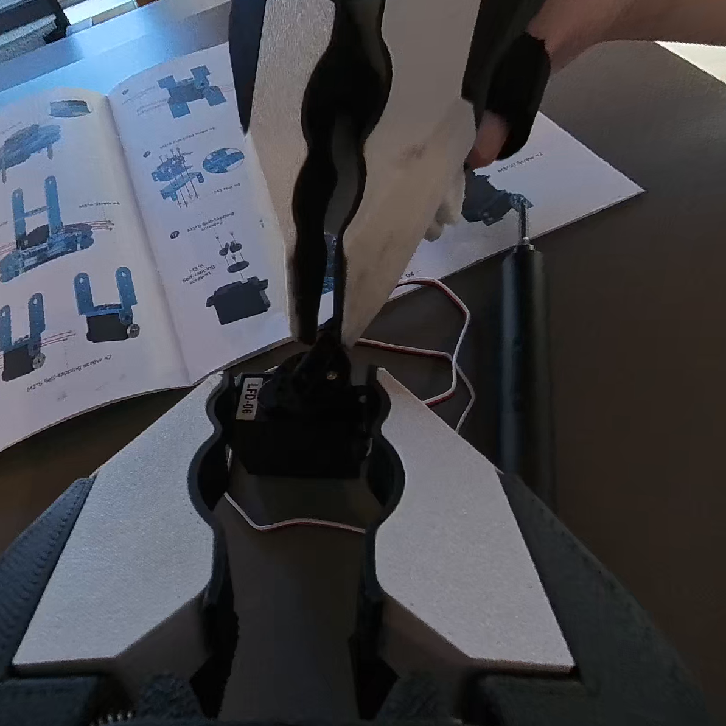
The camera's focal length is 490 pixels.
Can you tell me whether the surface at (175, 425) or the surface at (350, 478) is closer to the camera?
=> the surface at (175, 425)
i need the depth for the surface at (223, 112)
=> 32.0 centimetres
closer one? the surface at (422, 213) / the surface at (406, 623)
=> the surface at (406, 623)
